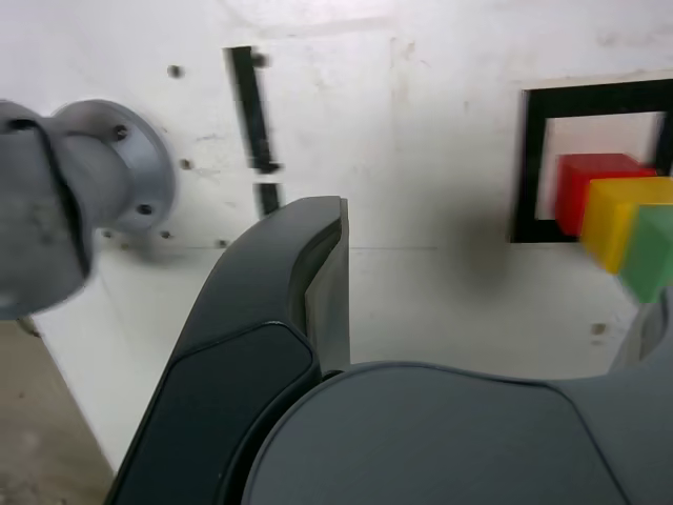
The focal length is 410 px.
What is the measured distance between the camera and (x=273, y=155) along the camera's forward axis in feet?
0.968

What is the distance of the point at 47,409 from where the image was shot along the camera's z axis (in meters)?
1.839

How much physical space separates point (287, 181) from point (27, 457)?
8.362 ft

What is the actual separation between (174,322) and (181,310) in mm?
18

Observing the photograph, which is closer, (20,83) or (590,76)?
(590,76)

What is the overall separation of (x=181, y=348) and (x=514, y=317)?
30.0 cm

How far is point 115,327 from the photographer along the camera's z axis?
40.9 centimetres

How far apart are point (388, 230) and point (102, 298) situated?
11.24 inches

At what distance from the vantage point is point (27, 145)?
0.223 m

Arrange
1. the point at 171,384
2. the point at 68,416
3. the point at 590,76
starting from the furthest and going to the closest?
the point at 68,416 > the point at 590,76 > the point at 171,384

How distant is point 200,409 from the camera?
65 mm

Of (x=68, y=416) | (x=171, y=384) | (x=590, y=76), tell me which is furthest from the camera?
(x=68, y=416)

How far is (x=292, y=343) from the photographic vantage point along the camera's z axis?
0.073m

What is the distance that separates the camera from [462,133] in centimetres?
26.5

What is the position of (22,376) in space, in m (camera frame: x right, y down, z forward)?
(-1.349, 0.534, 1.764)

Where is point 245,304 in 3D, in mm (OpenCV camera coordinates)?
(-18, 10, 82)

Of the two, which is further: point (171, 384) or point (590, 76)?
point (590, 76)

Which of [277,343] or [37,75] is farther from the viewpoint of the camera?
[37,75]

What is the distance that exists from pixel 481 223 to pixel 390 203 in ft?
0.214

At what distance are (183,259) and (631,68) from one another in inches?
13.42

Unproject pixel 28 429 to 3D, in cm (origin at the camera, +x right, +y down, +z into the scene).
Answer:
(-145.2, 84.3, 194.0)

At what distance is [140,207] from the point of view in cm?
31.7

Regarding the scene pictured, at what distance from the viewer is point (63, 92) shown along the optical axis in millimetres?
305
